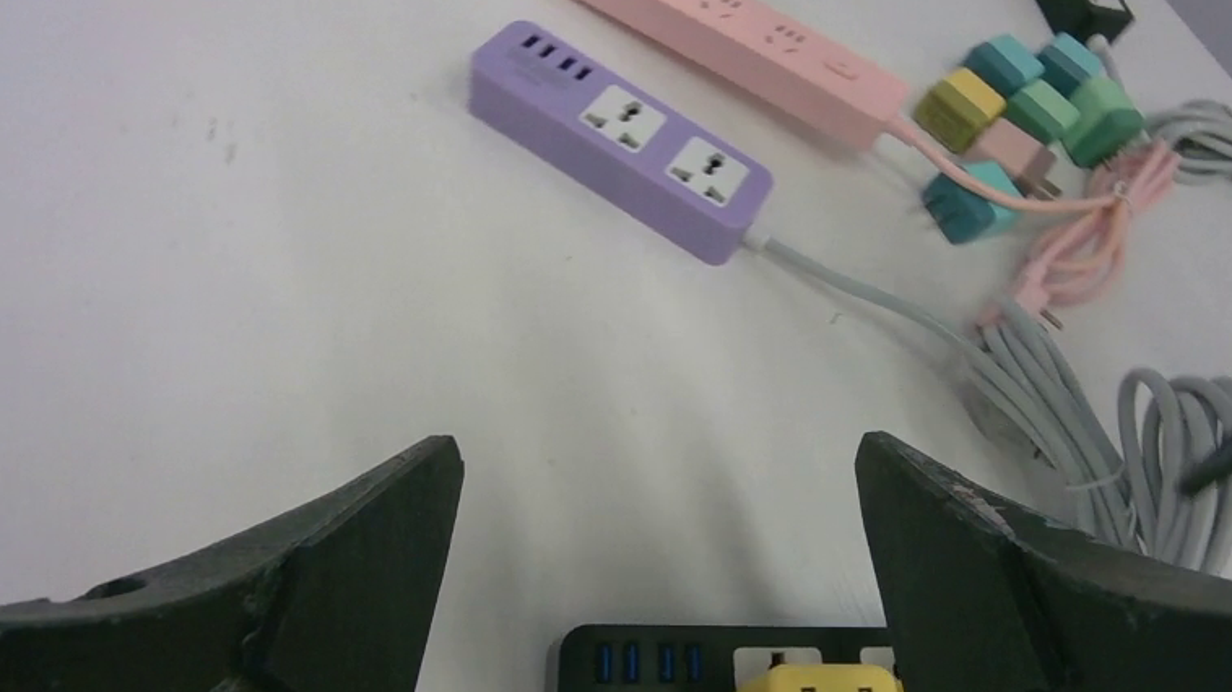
Query: To reach the purple power strip at (683, 181), which vertical direction in the picture must the pink power strip at (745, 41) travel?
Result: Down.
Query: Please say whether the purple power strip at (683, 181) is too wide for gripper fingers that open to 4 inches. Answer yes or no.
Result: No.
